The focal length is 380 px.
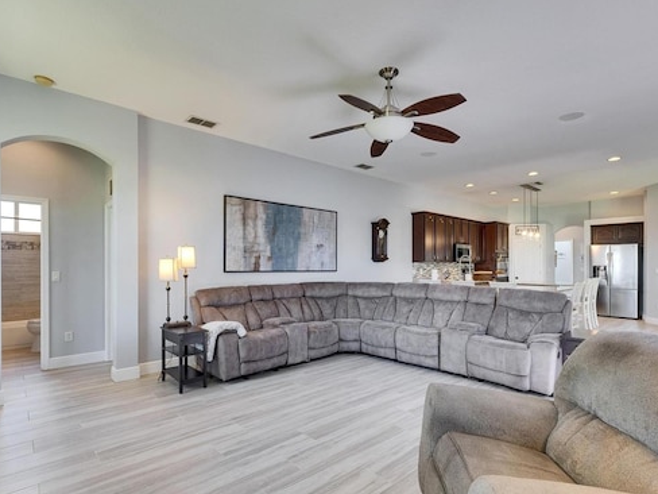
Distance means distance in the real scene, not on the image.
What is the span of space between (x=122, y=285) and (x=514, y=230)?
9343mm

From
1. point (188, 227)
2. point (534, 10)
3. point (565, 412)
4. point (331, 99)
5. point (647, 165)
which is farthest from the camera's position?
point (647, 165)

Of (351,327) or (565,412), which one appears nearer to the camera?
(565,412)

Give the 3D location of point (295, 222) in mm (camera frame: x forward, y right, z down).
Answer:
(5968, -514, -381)

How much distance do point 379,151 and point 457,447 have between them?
3.03 m

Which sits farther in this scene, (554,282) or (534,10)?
(554,282)

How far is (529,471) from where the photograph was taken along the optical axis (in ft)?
4.70

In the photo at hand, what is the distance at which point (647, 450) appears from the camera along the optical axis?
4.06ft

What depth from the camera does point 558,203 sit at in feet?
32.6

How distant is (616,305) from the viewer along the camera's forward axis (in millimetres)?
8710

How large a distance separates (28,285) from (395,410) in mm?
6174

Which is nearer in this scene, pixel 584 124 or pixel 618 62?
pixel 618 62

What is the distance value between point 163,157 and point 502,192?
7.20 metres

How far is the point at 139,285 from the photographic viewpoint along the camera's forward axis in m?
4.43

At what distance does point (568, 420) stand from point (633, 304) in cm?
903

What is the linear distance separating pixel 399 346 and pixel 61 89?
4.67m

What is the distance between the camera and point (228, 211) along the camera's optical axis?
5168 mm

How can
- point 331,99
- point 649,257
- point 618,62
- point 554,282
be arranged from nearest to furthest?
point 618,62
point 331,99
point 649,257
point 554,282

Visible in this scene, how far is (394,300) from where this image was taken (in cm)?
567

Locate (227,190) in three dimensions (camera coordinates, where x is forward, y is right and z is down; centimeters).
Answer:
(521, -138, -75)

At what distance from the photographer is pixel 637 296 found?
27.6 feet

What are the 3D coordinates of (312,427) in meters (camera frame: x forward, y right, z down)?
(2.95, -0.13, 1.44)

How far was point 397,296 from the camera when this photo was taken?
5646mm
